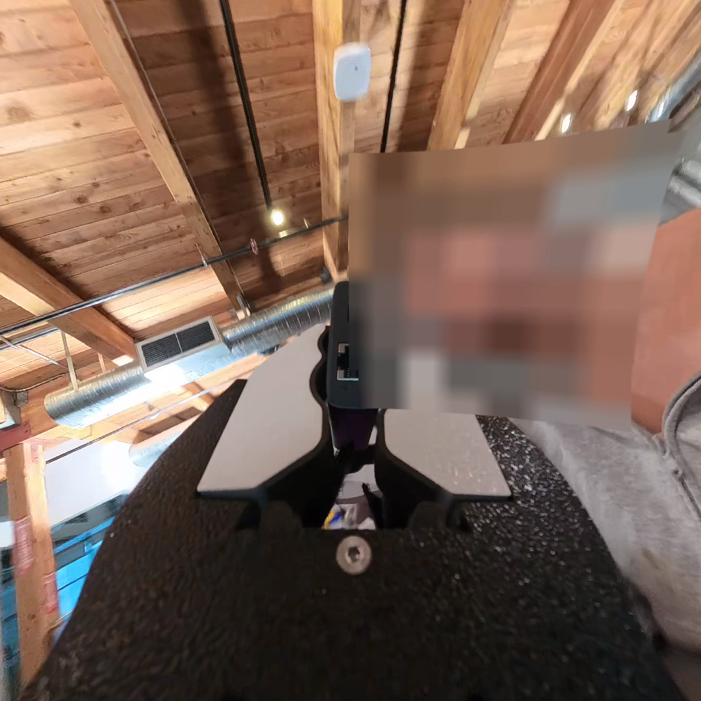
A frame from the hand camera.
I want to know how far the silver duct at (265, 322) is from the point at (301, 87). 1.87 m.
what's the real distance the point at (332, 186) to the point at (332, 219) 0.39 m.
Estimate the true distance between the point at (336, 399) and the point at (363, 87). 2.50 m.
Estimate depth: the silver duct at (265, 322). 2.94 m.
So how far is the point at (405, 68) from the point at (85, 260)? 2.96 m.
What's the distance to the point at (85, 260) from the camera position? 2.36 m.
